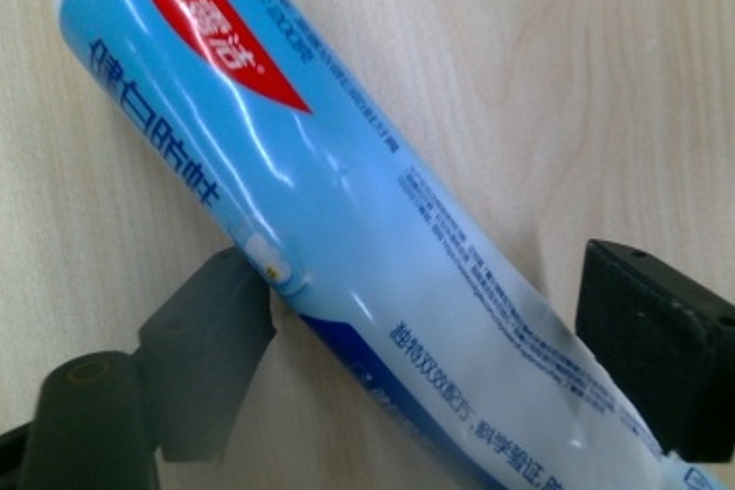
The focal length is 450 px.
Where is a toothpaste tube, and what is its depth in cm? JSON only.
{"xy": [223, 77], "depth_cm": 6.9}
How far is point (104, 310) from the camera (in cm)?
10.7
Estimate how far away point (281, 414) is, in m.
0.115
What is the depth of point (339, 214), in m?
0.070
